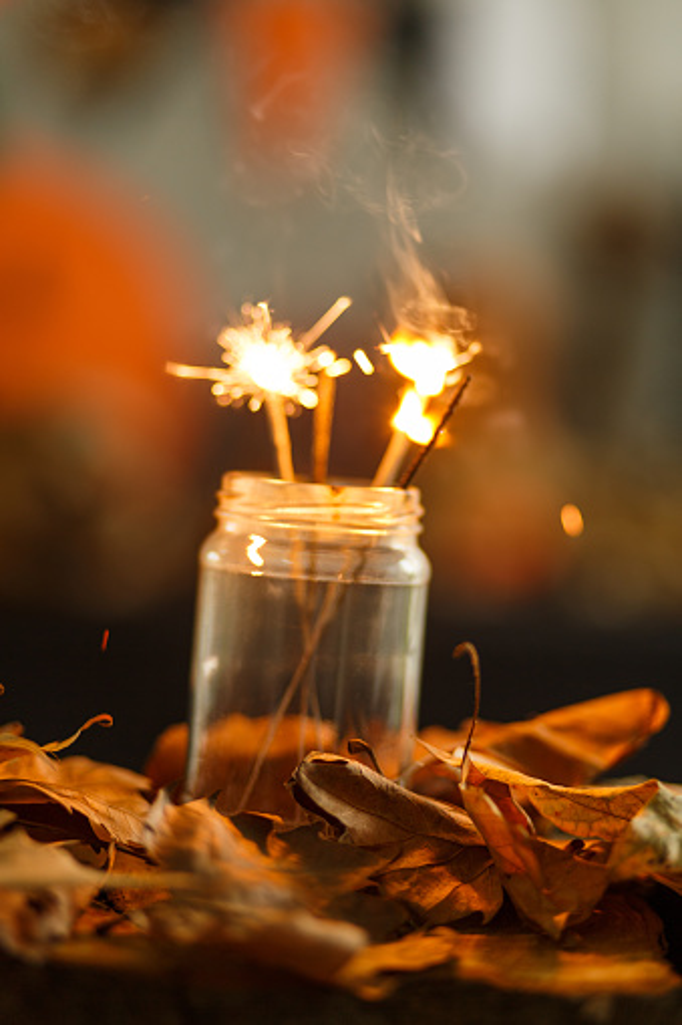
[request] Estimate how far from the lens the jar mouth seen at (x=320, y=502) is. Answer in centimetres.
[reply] Somewhere near 53.8 cm.
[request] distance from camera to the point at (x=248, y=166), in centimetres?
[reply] It's roughly 65.4 cm from the lens.
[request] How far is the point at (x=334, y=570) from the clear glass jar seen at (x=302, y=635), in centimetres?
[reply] 2.2 cm
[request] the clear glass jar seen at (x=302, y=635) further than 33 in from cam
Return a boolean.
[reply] False
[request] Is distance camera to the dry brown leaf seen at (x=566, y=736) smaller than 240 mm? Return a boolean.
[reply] False
